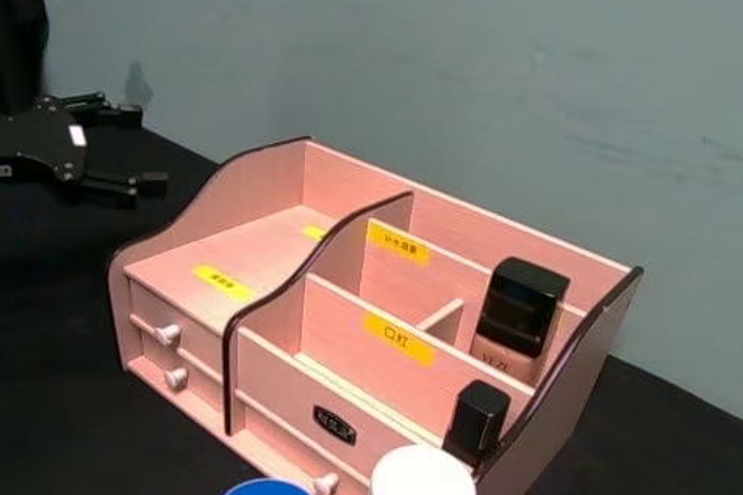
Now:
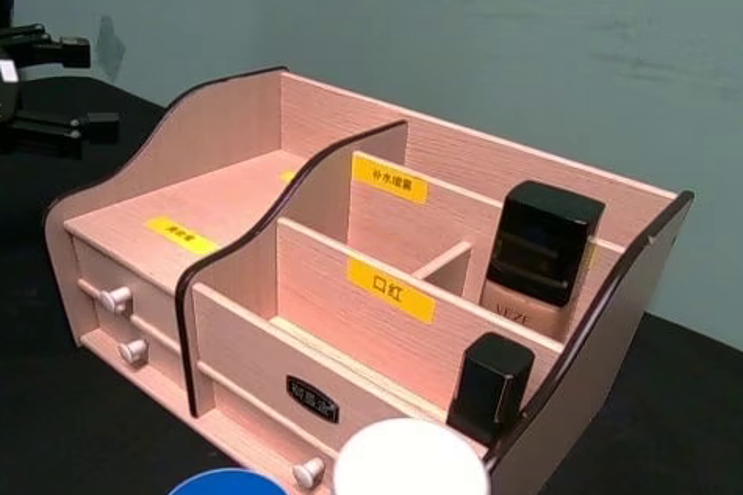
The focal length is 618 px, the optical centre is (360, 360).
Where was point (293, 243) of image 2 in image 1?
[318, 295]
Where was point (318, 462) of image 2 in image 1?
[334, 476]
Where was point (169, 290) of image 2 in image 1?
[217, 331]
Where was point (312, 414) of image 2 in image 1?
[333, 437]
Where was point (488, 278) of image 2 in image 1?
[477, 331]
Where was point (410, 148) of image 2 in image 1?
[415, 214]
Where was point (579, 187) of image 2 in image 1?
[552, 259]
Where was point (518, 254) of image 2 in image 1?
[501, 312]
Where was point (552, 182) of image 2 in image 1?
[531, 257]
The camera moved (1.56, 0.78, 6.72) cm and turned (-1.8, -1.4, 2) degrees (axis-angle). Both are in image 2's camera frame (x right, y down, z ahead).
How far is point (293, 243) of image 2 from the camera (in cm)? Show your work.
Match in image 1: (318, 295)
Lens distortion: small
With the camera's turn undone = (318, 295) rotated by (1.8, 1.4, -2) degrees = (330, 277)
Shift in x = 330 - 293 = 37 px
Pixels from centre = 330 - 360 = -30 px
Depth = (focal length * move right - pixels from centre * move ahead) / shift = (618 * 1.56 - (-30) * 6.72) / 37 = (964.08 - (-201.6)) / 37 = 1165.68 / 37 = 31.5 cm
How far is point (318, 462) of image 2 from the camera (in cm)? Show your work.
Match in image 1: (334, 476)
Lens distortion: small
With the camera's turn undone = (334, 476) rotated by (1.8, 1.4, -2) degrees = (353, 457)
Shift in x = 353 - 318 = 35 px
Pixels from centre = 353 - 360 = -7 px
Depth = (focal length * move right - pixels from centre * move ahead) / shift = (618 * 1.56 - (-7) * 6.72) / 35 = (964.08 - (-47.04)) / 35 = 1011.12 / 35 = 28.9 cm
